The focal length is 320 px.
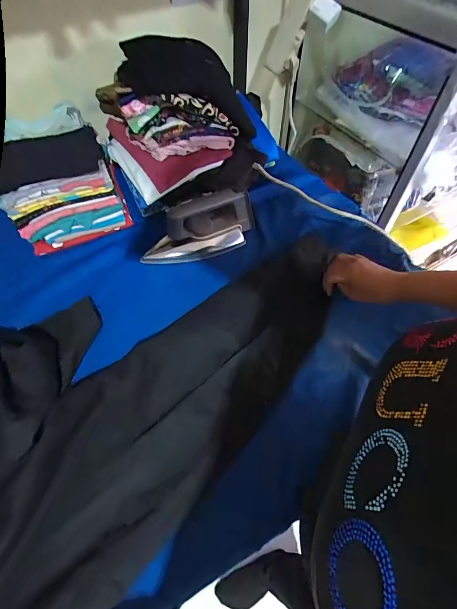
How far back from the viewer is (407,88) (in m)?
0.755

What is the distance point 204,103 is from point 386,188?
0.501 m

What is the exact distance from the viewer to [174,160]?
62.6 centimetres

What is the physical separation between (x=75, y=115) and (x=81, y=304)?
36.5 cm

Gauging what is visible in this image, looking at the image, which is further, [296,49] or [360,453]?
[296,49]

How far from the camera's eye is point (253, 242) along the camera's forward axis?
65.6 centimetres

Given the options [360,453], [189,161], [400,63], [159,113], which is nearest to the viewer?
[360,453]

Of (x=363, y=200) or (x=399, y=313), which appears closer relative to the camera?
(x=399, y=313)

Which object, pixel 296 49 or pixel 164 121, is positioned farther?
pixel 296 49

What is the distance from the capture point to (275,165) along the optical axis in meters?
0.727

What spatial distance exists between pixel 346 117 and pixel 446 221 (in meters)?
0.719

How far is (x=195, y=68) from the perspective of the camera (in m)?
0.532

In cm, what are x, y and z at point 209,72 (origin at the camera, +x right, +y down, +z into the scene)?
(-3.3, -39.0, 53.5)

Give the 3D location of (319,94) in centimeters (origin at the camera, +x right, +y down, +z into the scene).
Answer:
(24.2, -55.9, 84.8)

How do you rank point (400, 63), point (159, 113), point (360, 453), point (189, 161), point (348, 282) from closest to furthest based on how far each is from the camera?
point (360, 453)
point (348, 282)
point (159, 113)
point (189, 161)
point (400, 63)

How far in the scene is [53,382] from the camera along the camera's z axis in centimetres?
45.1

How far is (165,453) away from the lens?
1.363 ft

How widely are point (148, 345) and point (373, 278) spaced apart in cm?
35.9

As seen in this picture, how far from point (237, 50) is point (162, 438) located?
0.893 meters

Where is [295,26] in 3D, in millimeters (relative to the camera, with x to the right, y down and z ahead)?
(131, -544, 624)

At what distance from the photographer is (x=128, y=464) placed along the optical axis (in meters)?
0.411

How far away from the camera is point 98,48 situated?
64.4 centimetres

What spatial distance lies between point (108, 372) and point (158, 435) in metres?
0.126
